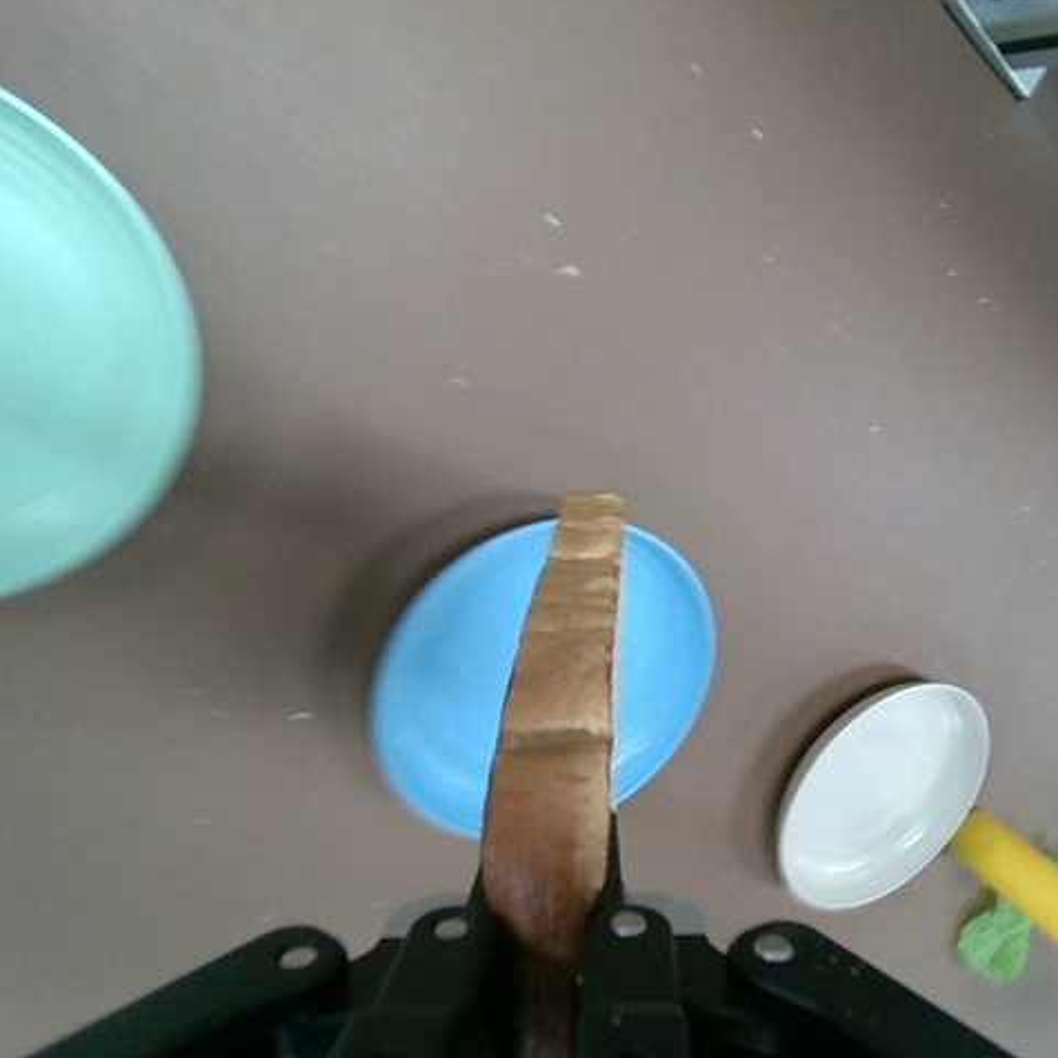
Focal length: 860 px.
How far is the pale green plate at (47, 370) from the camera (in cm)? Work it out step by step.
Physical size: about 17.5 cm
Edge pixels: (45, 118), (45, 581)
Size in the image = 581 - 118 = 463 px
Distance = focal length * physical size / size in the image = 860 * 17.5 / 463 = 32.5 cm
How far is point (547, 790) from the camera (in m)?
0.122
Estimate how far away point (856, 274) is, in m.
0.493
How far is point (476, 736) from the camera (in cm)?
48.4
